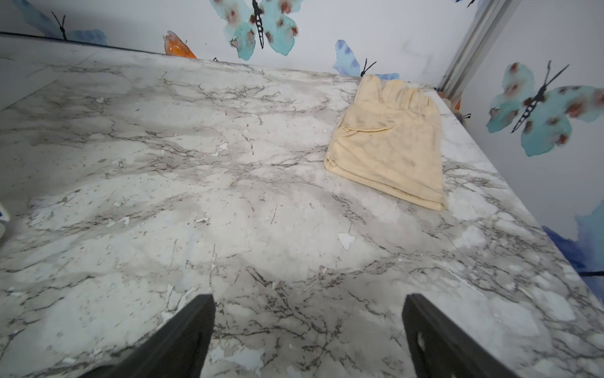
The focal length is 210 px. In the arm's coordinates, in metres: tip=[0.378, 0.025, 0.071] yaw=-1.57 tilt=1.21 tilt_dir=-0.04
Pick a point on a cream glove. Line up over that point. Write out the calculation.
Cream glove: pixel (392, 144)
Going straight down, the gripper lands at: (300, 338)
Offset right in the image ≈ 0.110 m
Offset up in the image ≈ 0.192 m
Image right, in the arm's axes = (cos(yaw), sin(yaw)) = (cos(-1.57), sin(-1.57)) = (0.001, -1.000)
Image up, in the arm's axes = (-sin(yaw), cos(yaw)) = (1.000, 0.001)
Move = offset right * image right + offset up * image up = 0.110 * (0.001, -1.000) + 0.192 * (1.000, 0.001) = (0.192, -0.110) m
Target = tip + move = (0.378, 0.025) + (0.192, -0.110) = (0.570, -0.085) m
Distance to move = sqrt(0.192^2 + (-0.110)^2) = 0.221 m
Already lined up (within 0.02 m)? 0.221 >= 0.02, so no
